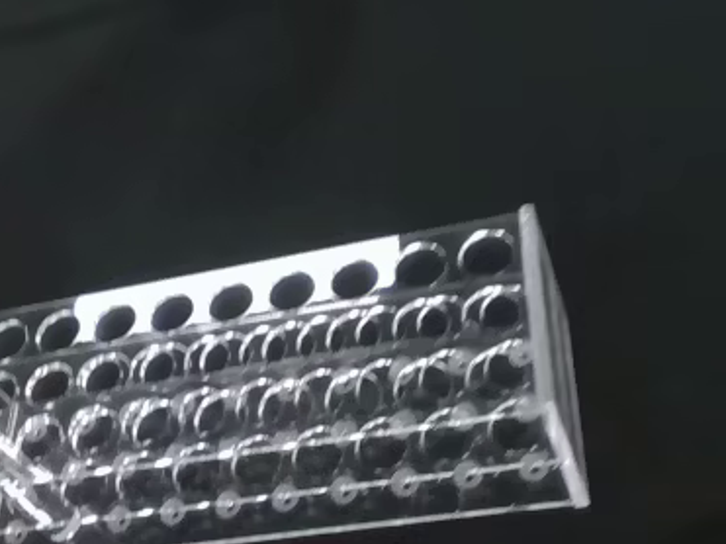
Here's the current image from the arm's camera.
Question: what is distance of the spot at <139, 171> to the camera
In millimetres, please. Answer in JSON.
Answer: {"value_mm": 596}

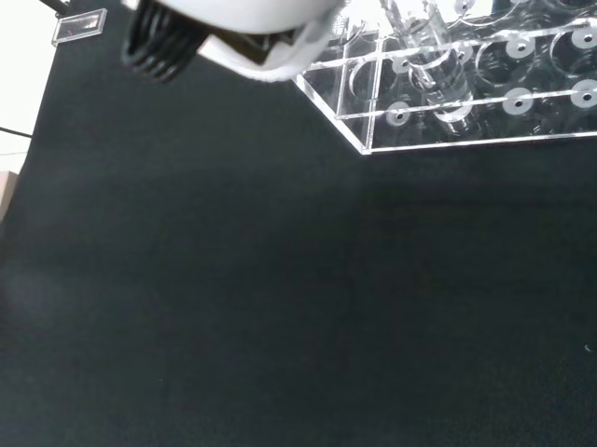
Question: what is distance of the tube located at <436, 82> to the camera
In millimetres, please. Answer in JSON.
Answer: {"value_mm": 208}

